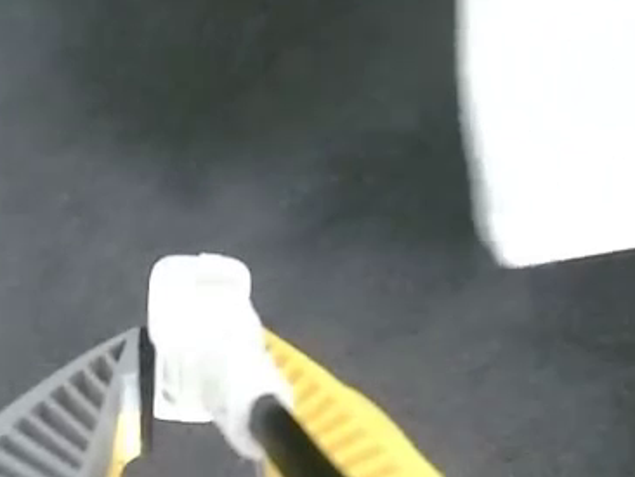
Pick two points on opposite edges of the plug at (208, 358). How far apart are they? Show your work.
Physical size ~ 1.9 cm
Edges: (155, 362), (269, 354)
Apparent size = sqrt((269 - 155)**2 + (362 - 354)**2) = 114 px
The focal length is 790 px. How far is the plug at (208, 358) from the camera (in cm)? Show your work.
Distance = focal length * physical size / apparent size = 790 * 1.9 / 114 = 13.2 cm
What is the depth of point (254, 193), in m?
0.15
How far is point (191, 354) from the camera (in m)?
0.12
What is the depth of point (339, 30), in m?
0.14
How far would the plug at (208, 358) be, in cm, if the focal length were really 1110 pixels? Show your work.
Distance = focal length * physical size / apparent size = 1110 * 1.9 / 114 = 18.5 cm
